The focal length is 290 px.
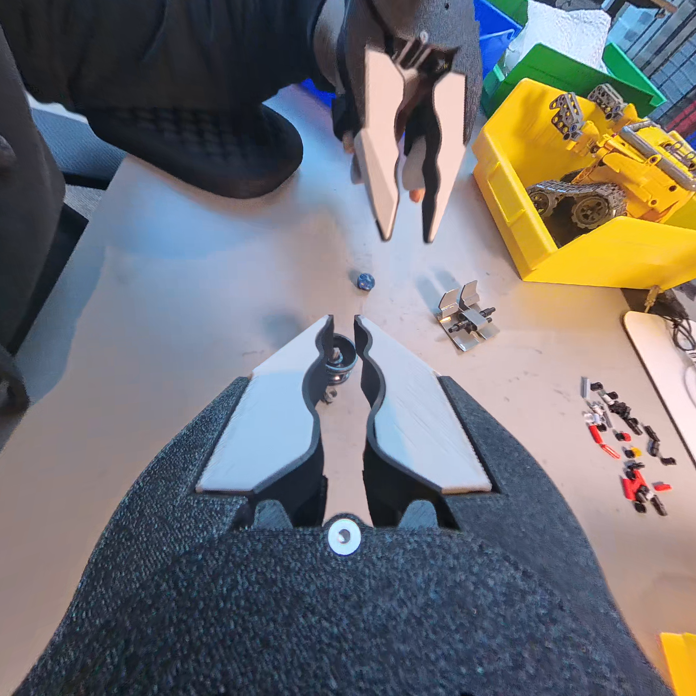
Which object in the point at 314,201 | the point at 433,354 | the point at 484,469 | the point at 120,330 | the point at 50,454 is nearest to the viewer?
the point at 484,469

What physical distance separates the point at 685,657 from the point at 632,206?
1.269 ft

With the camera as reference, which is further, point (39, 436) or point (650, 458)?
point (650, 458)

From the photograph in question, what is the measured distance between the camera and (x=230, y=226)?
0.25 m

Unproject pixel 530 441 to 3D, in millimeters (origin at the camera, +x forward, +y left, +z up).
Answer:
(245, -154, -79)

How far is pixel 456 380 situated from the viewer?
0.825 feet

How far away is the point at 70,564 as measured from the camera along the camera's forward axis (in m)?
0.14

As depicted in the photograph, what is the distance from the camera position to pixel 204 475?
6.6cm

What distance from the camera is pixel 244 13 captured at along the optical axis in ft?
0.74

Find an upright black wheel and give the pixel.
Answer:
[341,357]

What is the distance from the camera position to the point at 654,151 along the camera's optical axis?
28.3 centimetres

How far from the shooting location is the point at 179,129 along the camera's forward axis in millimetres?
254

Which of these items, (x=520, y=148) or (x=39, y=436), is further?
(x=520, y=148)

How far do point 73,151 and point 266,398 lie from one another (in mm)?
421

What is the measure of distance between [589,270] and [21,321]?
49.5 centimetres

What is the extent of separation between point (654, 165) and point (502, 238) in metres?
0.14

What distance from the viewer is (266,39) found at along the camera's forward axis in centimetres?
23.7

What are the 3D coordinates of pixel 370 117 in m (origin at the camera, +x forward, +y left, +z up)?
(0.173, -0.013, 0.137)
